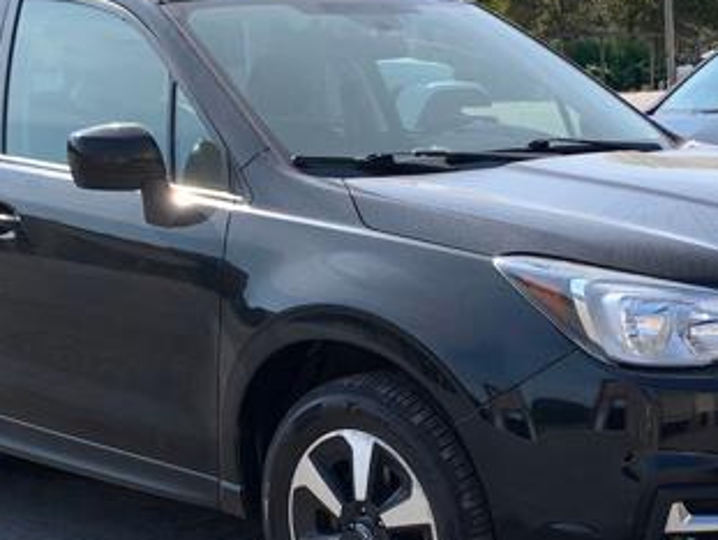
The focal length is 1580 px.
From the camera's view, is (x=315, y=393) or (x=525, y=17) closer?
(x=315, y=393)

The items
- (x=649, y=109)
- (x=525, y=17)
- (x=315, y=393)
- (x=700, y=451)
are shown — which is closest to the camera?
(x=700, y=451)

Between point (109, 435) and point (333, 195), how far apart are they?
3.63 feet

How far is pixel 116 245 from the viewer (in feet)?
15.0

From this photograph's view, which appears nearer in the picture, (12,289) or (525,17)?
(12,289)

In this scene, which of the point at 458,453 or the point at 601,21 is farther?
the point at 601,21

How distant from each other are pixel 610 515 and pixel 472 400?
0.43 m

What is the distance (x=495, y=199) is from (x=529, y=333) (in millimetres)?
474

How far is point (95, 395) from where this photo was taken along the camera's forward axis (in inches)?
184

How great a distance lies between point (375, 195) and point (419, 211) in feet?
0.55

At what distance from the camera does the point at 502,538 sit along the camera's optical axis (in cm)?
367

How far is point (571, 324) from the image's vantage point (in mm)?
3567

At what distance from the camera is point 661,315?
3529 mm

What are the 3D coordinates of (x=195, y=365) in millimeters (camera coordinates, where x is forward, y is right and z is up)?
(4361, -453, -265)

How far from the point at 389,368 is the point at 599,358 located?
0.67 metres

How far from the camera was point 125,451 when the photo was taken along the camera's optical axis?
4.64 m

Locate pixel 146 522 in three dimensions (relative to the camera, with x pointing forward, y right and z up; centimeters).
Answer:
(551, -74, -89)

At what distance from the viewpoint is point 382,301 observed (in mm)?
3857

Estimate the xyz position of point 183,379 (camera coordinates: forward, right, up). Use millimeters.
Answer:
(4404, -489, -307)

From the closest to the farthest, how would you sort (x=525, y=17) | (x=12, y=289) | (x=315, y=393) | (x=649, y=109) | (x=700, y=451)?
(x=700, y=451)
(x=315, y=393)
(x=12, y=289)
(x=649, y=109)
(x=525, y=17)

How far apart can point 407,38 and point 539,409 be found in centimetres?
179

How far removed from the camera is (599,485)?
3.49m

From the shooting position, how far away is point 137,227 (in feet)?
14.8
